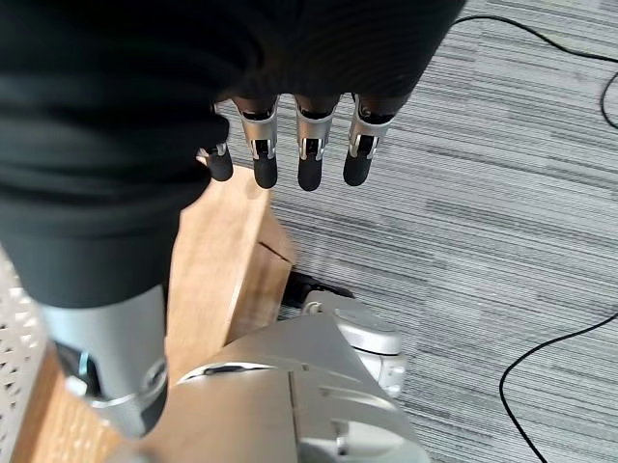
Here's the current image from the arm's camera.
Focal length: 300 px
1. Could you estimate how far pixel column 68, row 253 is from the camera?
It's about 54 mm away.
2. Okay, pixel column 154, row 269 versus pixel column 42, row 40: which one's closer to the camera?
Pixel column 42, row 40, it seems.
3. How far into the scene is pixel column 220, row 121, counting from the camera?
About 65 mm.
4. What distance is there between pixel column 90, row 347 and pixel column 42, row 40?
I get 55 mm.
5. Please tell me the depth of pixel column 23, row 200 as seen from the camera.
Depth: 49 mm.
